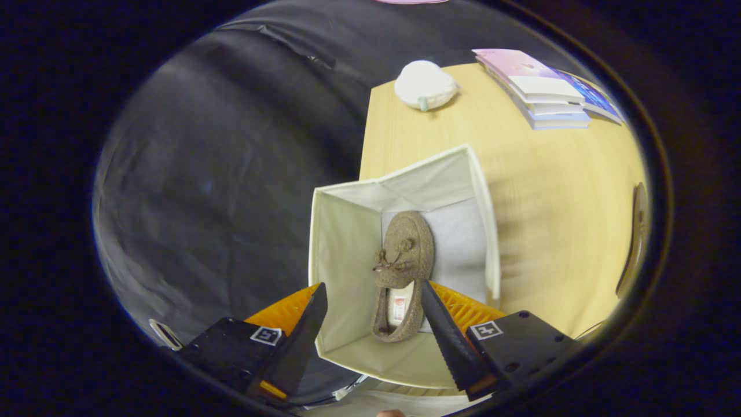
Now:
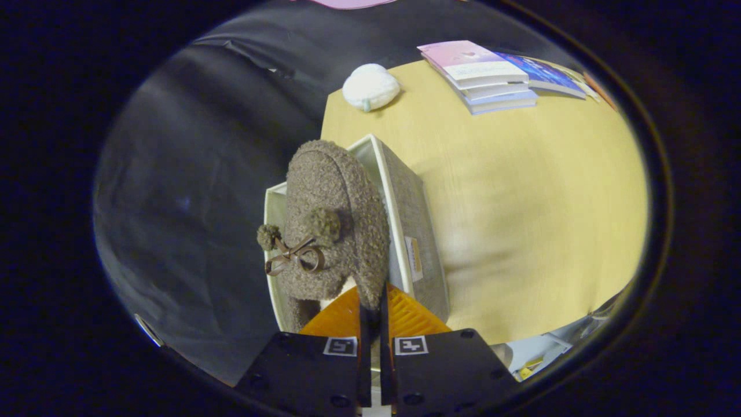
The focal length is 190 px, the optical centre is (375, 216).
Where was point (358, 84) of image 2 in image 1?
[414, 81]
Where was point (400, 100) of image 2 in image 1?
[456, 103]
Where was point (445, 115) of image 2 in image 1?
[504, 125]
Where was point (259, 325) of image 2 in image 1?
hidden
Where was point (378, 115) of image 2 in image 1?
[432, 116]
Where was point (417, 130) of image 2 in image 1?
[477, 137]
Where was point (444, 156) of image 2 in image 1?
[505, 169]
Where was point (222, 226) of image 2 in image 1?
[251, 221]
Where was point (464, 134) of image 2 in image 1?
[524, 148]
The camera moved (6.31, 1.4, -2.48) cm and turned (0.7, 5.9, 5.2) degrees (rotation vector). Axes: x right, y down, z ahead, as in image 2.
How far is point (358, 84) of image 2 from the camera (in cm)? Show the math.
Same point in image 1: (414, 81)
Lens distortion: too large to triangulate
Depth ≈ 33.1 cm
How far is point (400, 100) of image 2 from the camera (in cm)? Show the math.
Same point in image 1: (456, 103)
Lens distortion: too large to triangulate
Depth ≈ 38.3 cm
